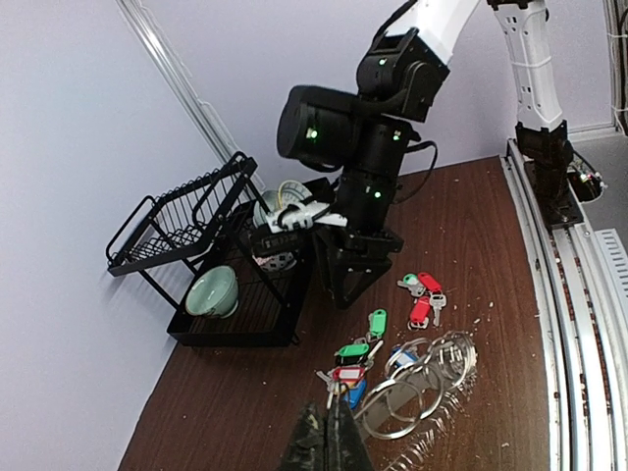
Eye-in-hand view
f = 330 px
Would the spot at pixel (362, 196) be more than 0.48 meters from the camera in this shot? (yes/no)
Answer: No
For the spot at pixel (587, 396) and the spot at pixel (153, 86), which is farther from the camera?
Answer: That's the spot at pixel (153, 86).
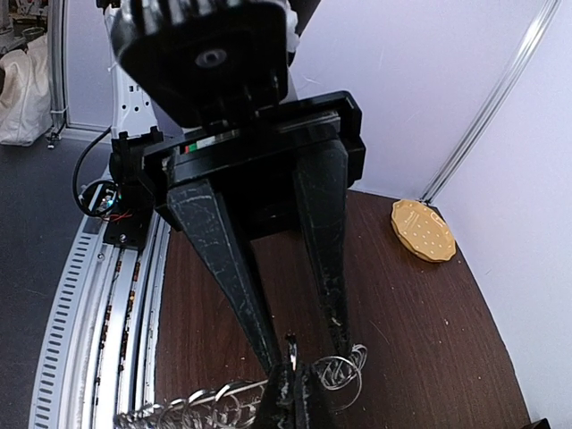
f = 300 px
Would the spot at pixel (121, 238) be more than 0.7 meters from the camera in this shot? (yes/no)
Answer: No
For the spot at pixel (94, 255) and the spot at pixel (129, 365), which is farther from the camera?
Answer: That's the spot at pixel (94, 255).
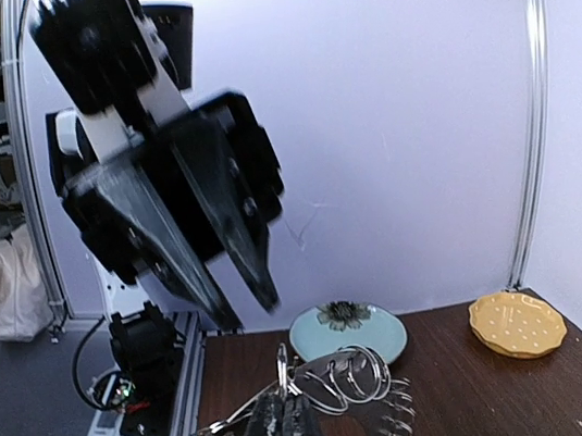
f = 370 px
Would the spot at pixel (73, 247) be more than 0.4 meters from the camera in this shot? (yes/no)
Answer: Yes
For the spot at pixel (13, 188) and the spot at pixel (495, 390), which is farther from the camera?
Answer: That's the spot at pixel (13, 188).
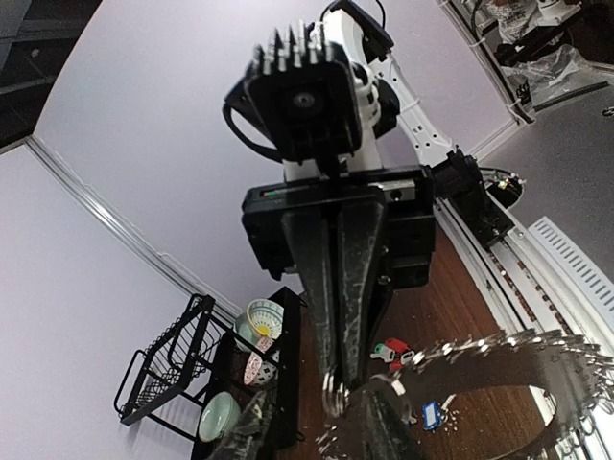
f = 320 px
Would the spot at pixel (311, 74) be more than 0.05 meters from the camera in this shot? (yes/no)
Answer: Yes
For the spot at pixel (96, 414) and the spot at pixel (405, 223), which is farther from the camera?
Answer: That's the spot at pixel (96, 414).
